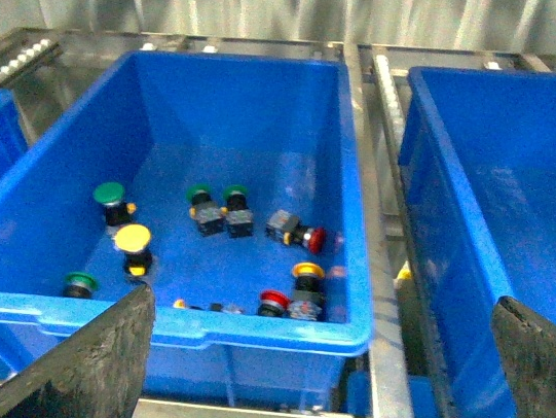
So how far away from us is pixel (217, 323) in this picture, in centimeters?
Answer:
29.1 centimeters
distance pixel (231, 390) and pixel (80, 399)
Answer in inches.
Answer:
13.6 inches
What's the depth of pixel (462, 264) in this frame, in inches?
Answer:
15.6 inches
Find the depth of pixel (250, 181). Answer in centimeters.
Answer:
68.7 centimeters
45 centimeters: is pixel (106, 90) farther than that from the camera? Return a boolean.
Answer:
True
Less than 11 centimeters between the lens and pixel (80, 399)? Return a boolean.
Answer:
True
